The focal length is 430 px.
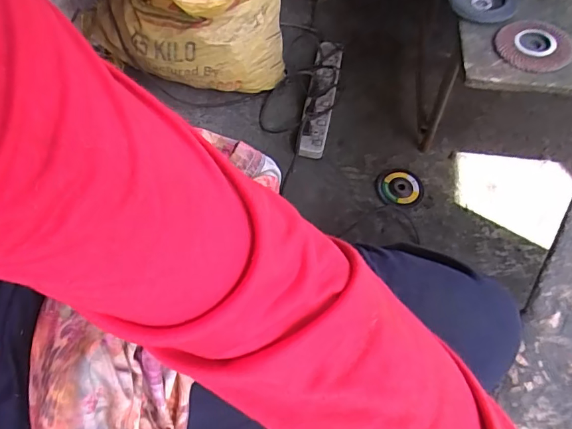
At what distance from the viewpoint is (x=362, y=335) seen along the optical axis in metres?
0.22

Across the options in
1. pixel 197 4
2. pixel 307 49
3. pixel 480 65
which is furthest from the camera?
pixel 307 49

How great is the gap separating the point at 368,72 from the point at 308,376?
0.99 metres

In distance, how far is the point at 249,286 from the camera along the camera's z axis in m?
0.18

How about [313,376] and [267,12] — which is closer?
[313,376]

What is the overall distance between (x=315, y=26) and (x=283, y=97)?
0.877 feet

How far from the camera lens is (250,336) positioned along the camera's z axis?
0.20 meters

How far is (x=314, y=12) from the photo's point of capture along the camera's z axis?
1156mm

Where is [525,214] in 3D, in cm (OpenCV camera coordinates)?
(47.9, -0.3, 94.3)

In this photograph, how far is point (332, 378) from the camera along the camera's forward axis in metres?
0.22

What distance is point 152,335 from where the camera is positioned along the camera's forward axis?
7.38 inches

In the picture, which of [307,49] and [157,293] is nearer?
[157,293]

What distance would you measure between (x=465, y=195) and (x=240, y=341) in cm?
86.2

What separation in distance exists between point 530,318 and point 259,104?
0.77 metres

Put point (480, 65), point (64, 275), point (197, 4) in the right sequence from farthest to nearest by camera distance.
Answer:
point (197, 4)
point (480, 65)
point (64, 275)

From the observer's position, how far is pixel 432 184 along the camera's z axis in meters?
0.96

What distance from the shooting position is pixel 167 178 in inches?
6.20

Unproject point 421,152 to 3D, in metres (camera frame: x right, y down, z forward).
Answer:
(0.294, -0.140, 0.990)

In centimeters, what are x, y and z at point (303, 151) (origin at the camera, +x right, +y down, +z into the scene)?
(3.4, -14.1, 96.3)

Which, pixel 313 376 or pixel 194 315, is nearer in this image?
pixel 194 315

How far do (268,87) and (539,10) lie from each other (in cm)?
55.5

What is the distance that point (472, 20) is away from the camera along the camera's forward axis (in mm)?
630
